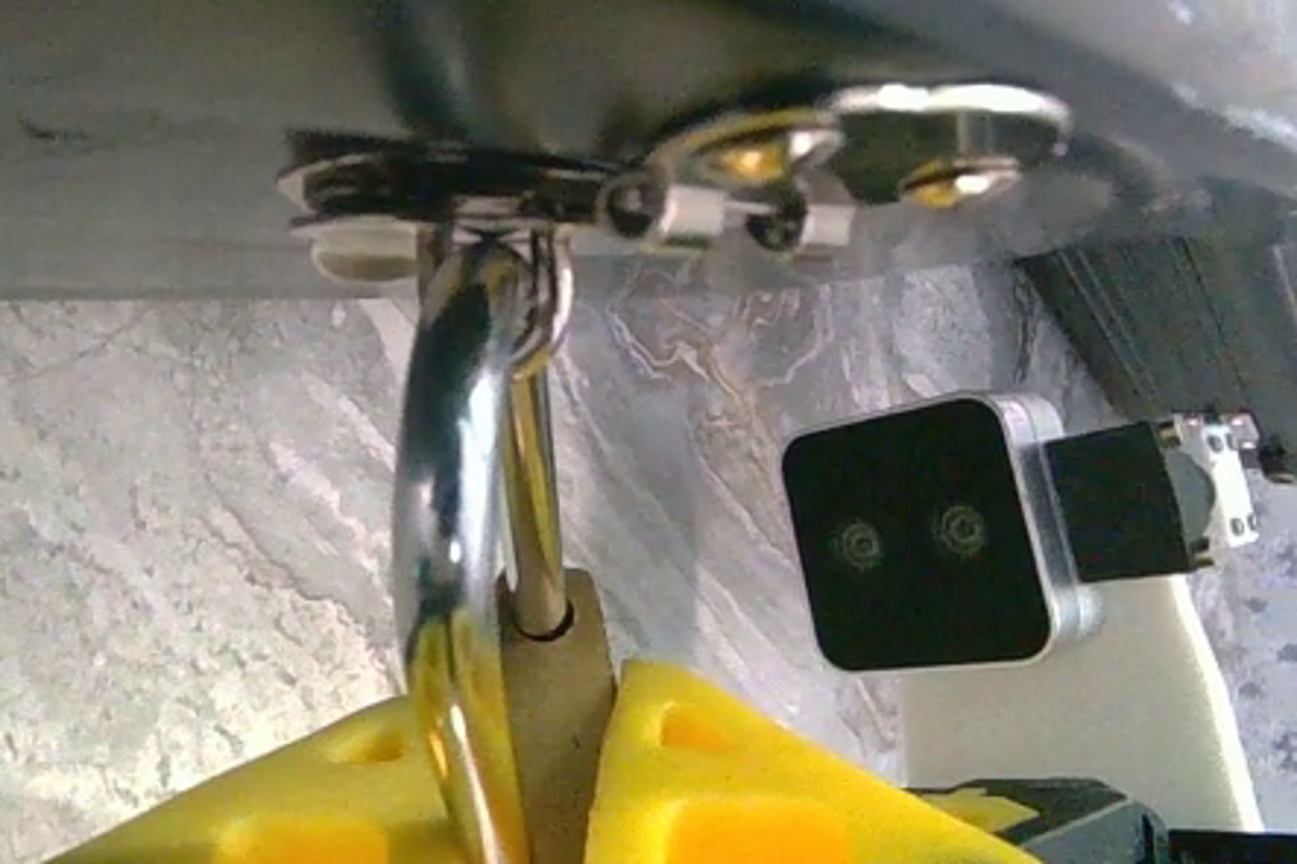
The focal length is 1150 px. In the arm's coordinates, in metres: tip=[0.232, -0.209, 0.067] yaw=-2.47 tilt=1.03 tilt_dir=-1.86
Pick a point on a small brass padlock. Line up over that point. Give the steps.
Small brass padlock: pixel (569, 704)
Going straight down, the gripper lands at: (109, 653)
Gap right in the image ≈ -0.006 m (as if seen from straight overhead; perspective puts the point's pixel right of the landing spot)
Gap up in the image ≈ 0.006 m (as if seen from straight overhead; perspective puts the point's pixel below the landing spot)
Image right, in the arm's axes = (cos(yaw), sin(yaw)) = (cos(-2.47), sin(-2.47)) = (-0.783, -0.622)
Image up, in the arm's axes = (-sin(yaw), cos(yaw)) = (0.622, -0.783)
Move = gap right × image right + gap up × image up = -0.006 × (-0.783, -0.622) + 0.006 × (0.622, -0.783) = (0.008, -0.001) m
Target = tip + move = (0.232, -0.209) + (0.008, -0.001) = (0.240, -0.210) m
Length of the move = √(0.008² + (-0.001)²) = 0.008 m
Lined up before the move (within 0.02 m)? 0.008 < 0.02, so yes
